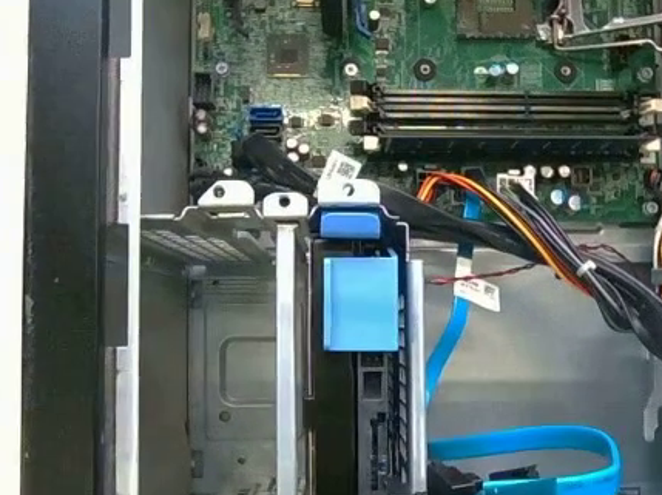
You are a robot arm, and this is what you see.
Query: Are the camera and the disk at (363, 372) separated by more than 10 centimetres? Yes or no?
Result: yes
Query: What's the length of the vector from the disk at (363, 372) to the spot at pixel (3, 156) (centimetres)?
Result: around 26.2 centimetres
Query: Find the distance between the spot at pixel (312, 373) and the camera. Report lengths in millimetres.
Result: around 173 millimetres
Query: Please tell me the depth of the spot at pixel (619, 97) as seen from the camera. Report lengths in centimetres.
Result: around 31.5 centimetres
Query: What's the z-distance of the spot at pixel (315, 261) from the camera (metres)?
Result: around 0.176 metres
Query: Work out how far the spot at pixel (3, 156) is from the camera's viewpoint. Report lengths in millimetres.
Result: around 339 millimetres
